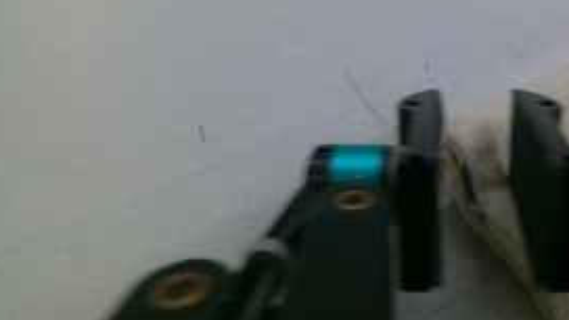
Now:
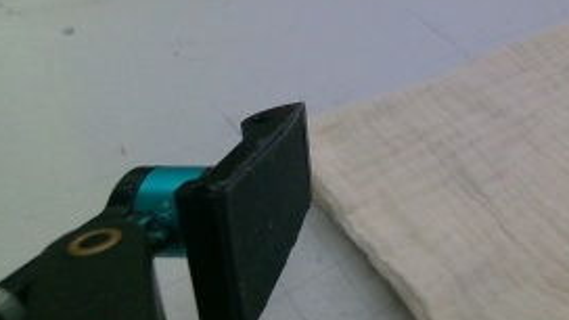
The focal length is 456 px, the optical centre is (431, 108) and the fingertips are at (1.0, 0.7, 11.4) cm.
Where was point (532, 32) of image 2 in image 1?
out of view
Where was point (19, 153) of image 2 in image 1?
[68, 130]
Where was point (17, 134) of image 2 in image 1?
[67, 97]
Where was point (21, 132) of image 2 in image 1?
[72, 94]
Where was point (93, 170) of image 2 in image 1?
[161, 167]
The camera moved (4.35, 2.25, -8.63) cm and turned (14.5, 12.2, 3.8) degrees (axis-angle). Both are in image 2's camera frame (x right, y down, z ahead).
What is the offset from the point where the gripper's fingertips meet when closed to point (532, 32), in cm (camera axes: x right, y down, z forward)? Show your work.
Same point in image 1: out of view, so can't triangulate
Estimated depth ≈ 32.8 cm
Right of the camera = (x - centre x) × depth / focal length = (532 - 431) × 32.8 / 456 = 7.3 cm
Down from the camera = (y - centre y) × depth / focal length = (32 - 108) × 32.8 / 456 = -5.5 cm
Offset = (right, down, depth) - fingertips = (7.3, -5.5, 32.8) - (1.0, 0.7, 11.4) = (6.3, -6.2, 21.4) cm
Between the fingers? no
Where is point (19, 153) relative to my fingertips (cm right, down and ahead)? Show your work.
Same point in image 1: (68, 130)
Lens distortion: small
Corrected for the turn = (68, 130) rotated by (-14.5, -12.2, -3.8) degrees = (-152, 307)
Parallax in x = -152 - 19 = -171 px
Pixels from centre = -152 - 431 = -583 px
Depth = (focal length × move right - pixels from centre × move ahead) / parallax = (456 × 4.35 - (-583) × (-8.63)) / (-171) = (1983.6 - 5031.29) / (-171) = -3047.69 / (-171) = 17.8 cm
Right of the camera ≈ -16.3 cm
Down from the camera ≈ 1.8 cm
Offset = (right, down, depth) - fingertips = (-16.3, 1.8, 17.8) - (1.0, 0.7, 11.4) = (-17.3, 1.1, 6.4) cm
Between the fingers? no
